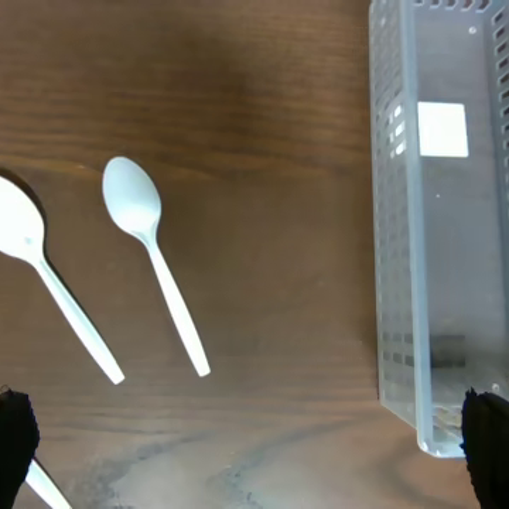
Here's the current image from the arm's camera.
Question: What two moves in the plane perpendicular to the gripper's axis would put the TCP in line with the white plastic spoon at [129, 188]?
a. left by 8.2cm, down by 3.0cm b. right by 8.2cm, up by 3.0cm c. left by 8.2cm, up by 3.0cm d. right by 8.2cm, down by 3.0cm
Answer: a.

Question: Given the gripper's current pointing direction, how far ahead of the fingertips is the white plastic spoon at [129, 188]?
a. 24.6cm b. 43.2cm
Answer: a.

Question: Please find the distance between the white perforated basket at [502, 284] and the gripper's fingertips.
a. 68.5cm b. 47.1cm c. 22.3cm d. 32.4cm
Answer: d.

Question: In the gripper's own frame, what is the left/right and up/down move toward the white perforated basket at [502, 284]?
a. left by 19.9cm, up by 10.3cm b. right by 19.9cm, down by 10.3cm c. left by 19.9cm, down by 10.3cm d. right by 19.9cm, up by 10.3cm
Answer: b.

